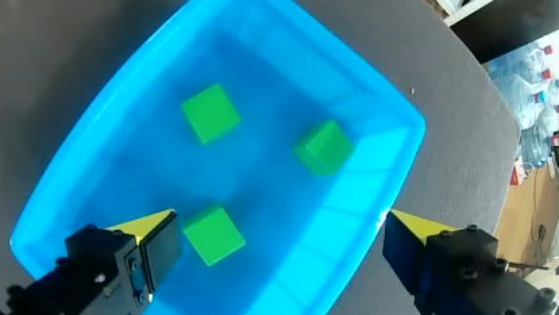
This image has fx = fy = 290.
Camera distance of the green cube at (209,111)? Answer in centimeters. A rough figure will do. 17 centimeters
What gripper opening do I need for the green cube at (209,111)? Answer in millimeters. 29 millimeters
